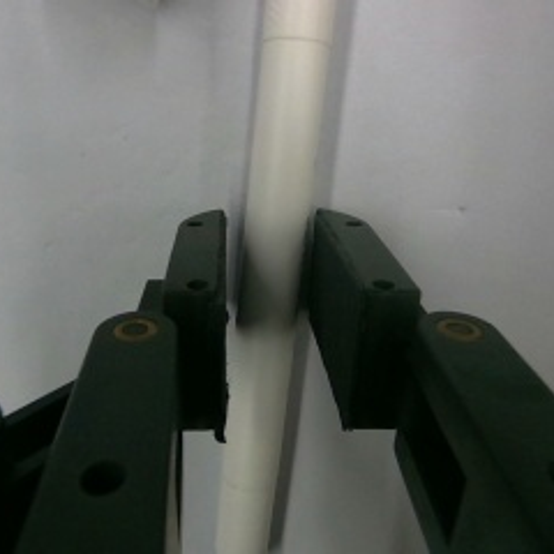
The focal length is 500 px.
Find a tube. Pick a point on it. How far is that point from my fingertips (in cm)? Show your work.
Where the fingertips would meet: pixel (280, 285), depth ~ 11.2 cm
Tube: pixel (298, 24), depth ~ 8.8 cm
Ahead = object depth - fingertip depth = 8.8 - 11.2 = -2.4 cm
Right of the fingertips ~ 0.1 cm
Down from the fingertips ~ -4.7 cm
Total distance = sqrt(ahead**2 + right**2 + down**2) = sqrt((-2.4)**2 + 0.1**2 + (-4.7)**2) = 5.3 cm
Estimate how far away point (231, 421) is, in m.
0.106
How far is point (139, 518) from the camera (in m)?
0.046
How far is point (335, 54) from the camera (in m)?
0.098
